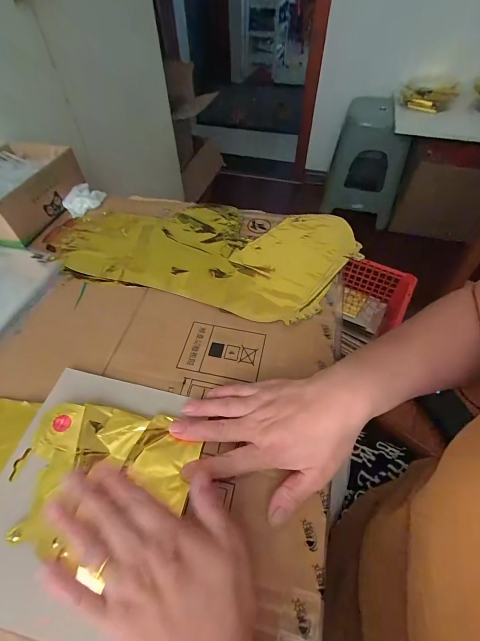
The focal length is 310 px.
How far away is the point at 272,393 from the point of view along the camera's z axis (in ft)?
0.94

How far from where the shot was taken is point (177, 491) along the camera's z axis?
0.888 ft

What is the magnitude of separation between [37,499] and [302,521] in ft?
0.73

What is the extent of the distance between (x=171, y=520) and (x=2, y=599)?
0.14m

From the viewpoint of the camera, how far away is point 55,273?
442 millimetres

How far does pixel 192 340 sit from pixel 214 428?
11.4cm

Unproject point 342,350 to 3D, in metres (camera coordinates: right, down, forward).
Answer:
(0.246, 0.071, 0.747)

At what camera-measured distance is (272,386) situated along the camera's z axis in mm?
292

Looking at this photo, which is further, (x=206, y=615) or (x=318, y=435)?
(x=318, y=435)

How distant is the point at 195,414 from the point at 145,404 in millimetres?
54

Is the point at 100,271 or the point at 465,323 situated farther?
the point at 100,271

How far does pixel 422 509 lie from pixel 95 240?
0.50 metres

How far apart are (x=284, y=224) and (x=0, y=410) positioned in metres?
0.43

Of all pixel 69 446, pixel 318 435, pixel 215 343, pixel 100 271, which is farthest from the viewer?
pixel 100 271

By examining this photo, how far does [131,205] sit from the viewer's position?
0.54 m

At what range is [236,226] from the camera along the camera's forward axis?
1.614 ft

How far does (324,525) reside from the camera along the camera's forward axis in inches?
10.18

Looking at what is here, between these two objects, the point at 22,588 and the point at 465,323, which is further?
the point at 465,323

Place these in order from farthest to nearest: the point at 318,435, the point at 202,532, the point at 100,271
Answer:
the point at 100,271, the point at 318,435, the point at 202,532

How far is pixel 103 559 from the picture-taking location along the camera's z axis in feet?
0.68

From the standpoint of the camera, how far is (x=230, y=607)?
179 millimetres

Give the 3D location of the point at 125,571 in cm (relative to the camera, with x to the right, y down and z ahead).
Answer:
(-7.4, 16.2, 20.2)

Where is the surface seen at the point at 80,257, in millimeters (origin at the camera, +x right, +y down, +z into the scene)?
(-230, -90, 450)
